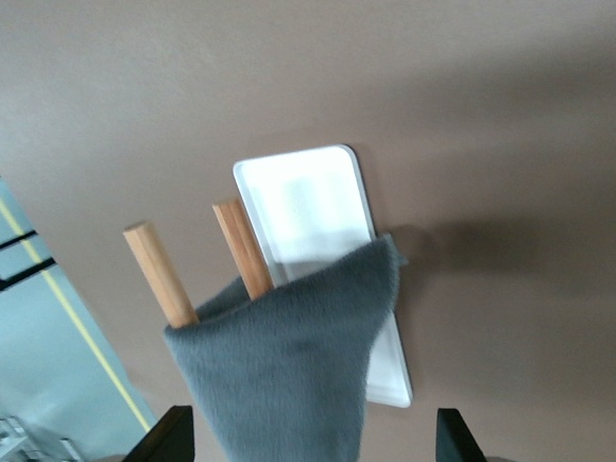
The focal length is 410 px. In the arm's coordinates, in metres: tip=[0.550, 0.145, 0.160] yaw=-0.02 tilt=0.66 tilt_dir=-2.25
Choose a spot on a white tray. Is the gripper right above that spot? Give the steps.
White tray: pixel (305, 202)
Going straight down, the gripper lands at: (426, 230)
Gap right in the picture ≈ -0.093 m
Gap up in the picture ≈ 0.005 m
Picture right, in the arm's axes = (cos(yaw), sin(yaw)) = (cos(-0.02), sin(-0.02)) = (1.000, -0.020)
Picture up, in the arm's axes = (-sin(yaw), cos(yaw)) = (0.020, 1.000)
Move = gap right × picture right + gap up × picture up = -0.093 × (1.000, -0.020) + 0.005 × (0.020, 1.000) = (-0.093, 0.007) m
New position = tip + move = (0.550, 0.145) + (-0.093, 0.007) = (0.457, 0.152) m
Length of the move = √((-0.093)² + 0.007²) = 0.093 m
Lined up (within 0.02 m)? 0.093 ≥ 0.02, so no
